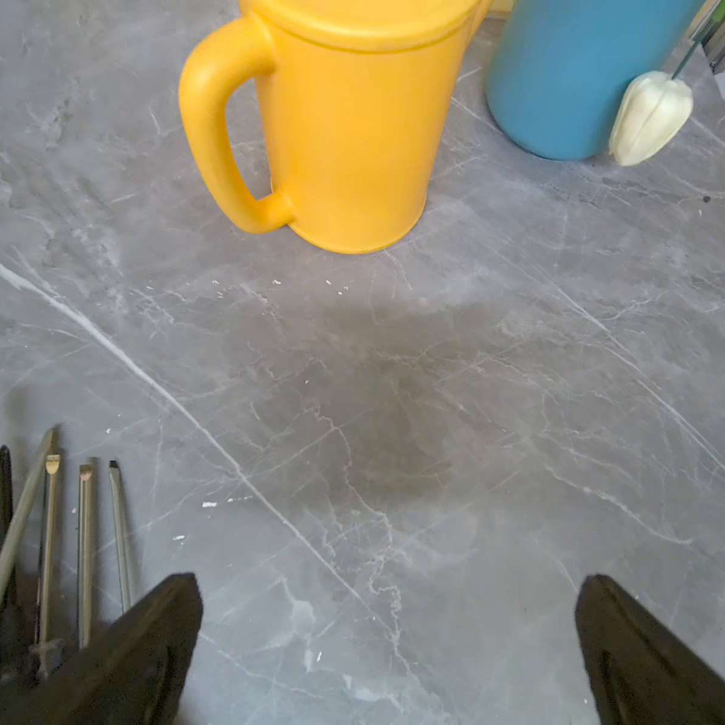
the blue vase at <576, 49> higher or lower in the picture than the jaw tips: Higher
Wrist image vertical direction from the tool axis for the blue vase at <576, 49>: Up
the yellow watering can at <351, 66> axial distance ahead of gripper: 4.3 in
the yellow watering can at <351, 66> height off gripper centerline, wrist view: 4.4 in up
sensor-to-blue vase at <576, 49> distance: 8.7 in
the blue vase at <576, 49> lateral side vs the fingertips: Right
